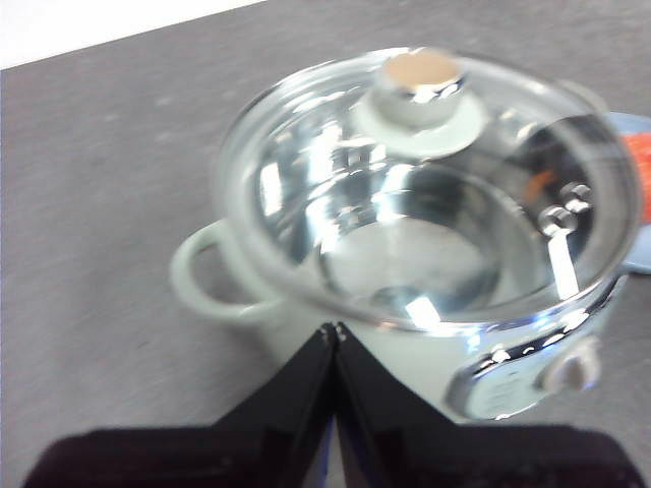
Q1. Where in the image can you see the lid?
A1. x=427, y=203

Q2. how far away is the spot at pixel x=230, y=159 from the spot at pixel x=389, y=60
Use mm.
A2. 115 millimetres

